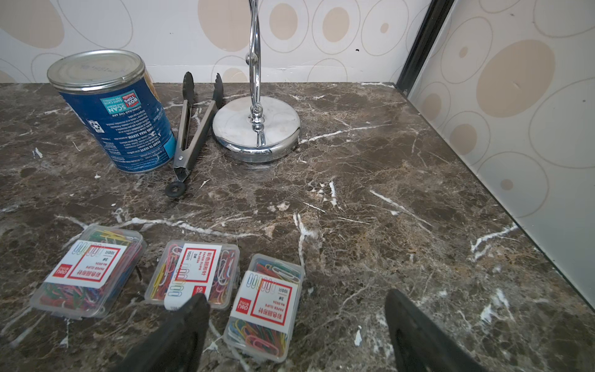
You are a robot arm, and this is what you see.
the blue-labelled tin can breadth (centimetres)	8
the blue-labelled tin can depth (centimetres)	20
